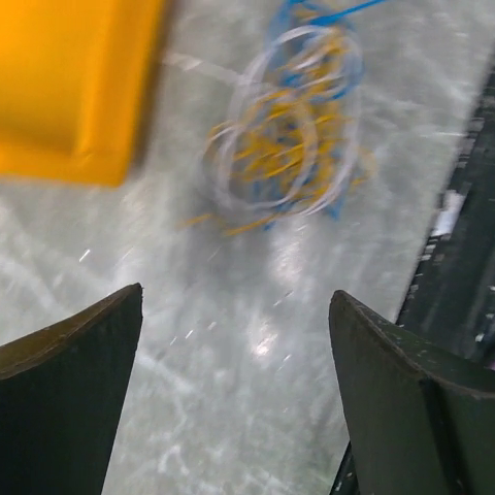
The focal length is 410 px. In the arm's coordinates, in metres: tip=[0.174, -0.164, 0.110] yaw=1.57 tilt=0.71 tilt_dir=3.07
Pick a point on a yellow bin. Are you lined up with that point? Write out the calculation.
Yellow bin: pixel (36, 85)
Where the gripper would land if lowered vertically: (232, 250)
Gap right in the image ≈ -0.110 m
Gap up in the image ≈ 0.095 m
Image right, in the arm's axes = (cos(yaw), sin(yaw)) = (cos(1.57), sin(1.57)) = (0.001, 1.000)
Image up, in the arm's axes = (-sin(yaw), cos(yaw)) = (-1.000, 0.001)
Move = gap right * image right + gap up * image up = -0.110 * (0.001, 1.000) + 0.095 * (-1.000, 0.001) = (-0.095, -0.110) m
New position = tip + move = (0.174, -0.164) + (-0.095, -0.110) = (0.079, -0.274) m
Distance to move = sqrt((-0.095)^2 + (-0.110)^2) = 0.145 m
Lined up (within 0.02 m)? 0.145 >= 0.02, so no
